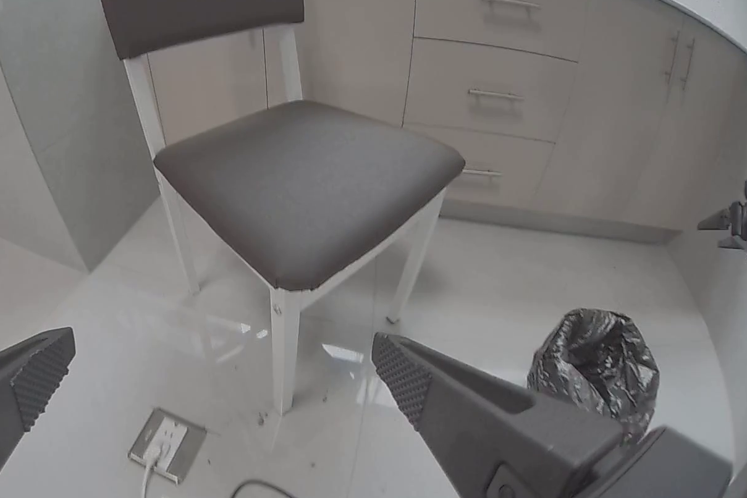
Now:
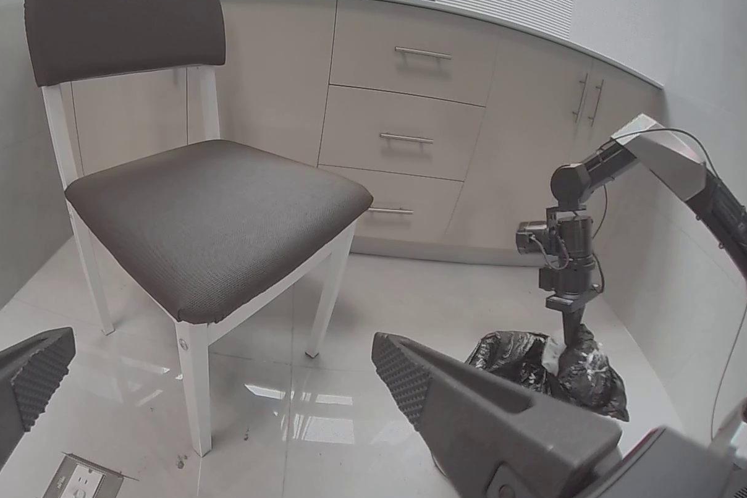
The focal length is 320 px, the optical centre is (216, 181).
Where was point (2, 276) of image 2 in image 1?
[93, 241]
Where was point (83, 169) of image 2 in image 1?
[169, 137]
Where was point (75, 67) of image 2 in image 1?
[155, 39]
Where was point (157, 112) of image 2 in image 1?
[235, 74]
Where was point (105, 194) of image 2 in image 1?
[194, 162]
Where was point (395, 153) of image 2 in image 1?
[484, 111]
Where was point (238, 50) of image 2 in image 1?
[315, 5]
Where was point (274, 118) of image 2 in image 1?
[356, 75]
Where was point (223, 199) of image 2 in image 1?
[313, 165]
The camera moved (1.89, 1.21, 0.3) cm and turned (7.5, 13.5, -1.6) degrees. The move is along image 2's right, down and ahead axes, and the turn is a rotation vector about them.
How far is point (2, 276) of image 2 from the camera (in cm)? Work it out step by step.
In image 1: (93, 241)
Lens distortion: too large to triangulate
Estimated depth: about 75.6 cm
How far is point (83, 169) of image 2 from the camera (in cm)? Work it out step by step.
In image 1: (169, 137)
Lens distortion: small
With the camera's turn undone = (169, 137) rotated by (-7.5, -13.5, 1.6) degrees = (89, 175)
Parallax in x = 89 - 83 = 6 px, too small to triangulate
Estimated depth: about 105.2 cm
